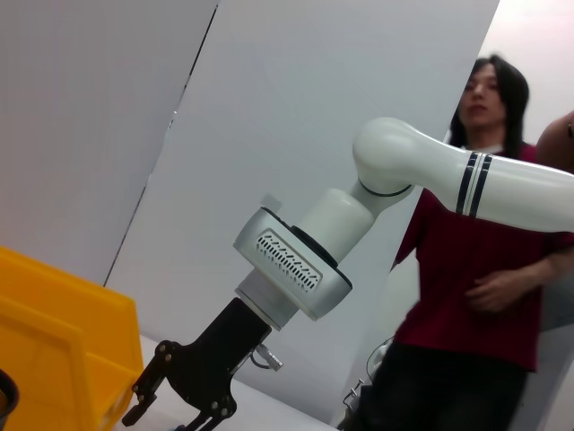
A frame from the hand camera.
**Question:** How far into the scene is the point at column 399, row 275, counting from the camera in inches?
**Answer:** 99.9 inches.

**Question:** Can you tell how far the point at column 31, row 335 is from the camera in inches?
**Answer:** 15.3 inches.

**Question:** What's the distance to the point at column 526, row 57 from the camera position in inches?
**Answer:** 103.1 inches.

